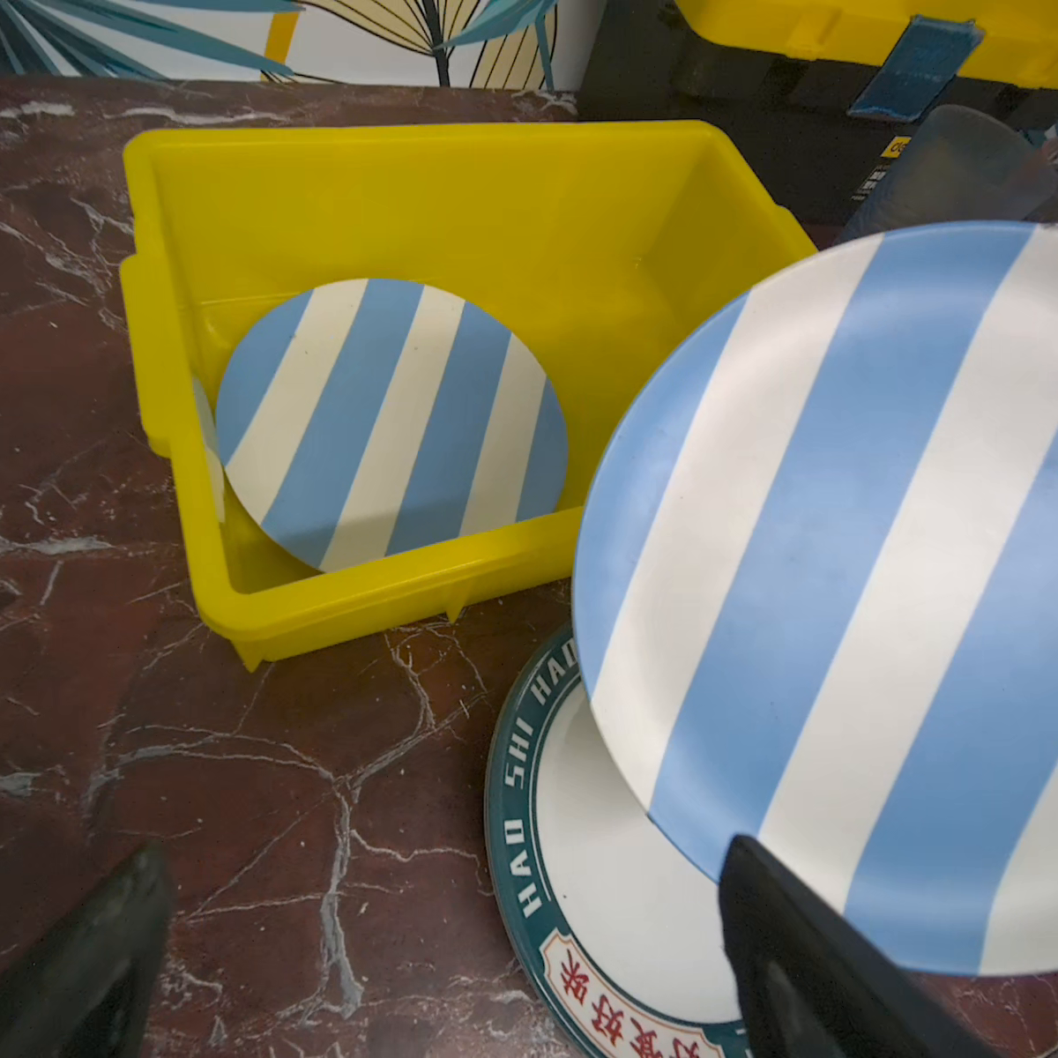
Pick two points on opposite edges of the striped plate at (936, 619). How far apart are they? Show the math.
Physical size: about 20.0 cm
Opposite edges: (933, 227), (933, 970)
Apparent size = 970 - 227 = 743 px
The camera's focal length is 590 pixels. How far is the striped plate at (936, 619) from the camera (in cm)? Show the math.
Depth = focal length * physical size / apparent size = 590 * 20.0 / 743 = 15.9 cm
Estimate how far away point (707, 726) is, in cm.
19.1
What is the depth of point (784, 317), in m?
0.179
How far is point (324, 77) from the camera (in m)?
0.522
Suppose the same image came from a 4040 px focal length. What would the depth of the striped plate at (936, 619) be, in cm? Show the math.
Depth = focal length * physical size / apparent size = 4040 * 20.0 / 743 = 108.7 cm
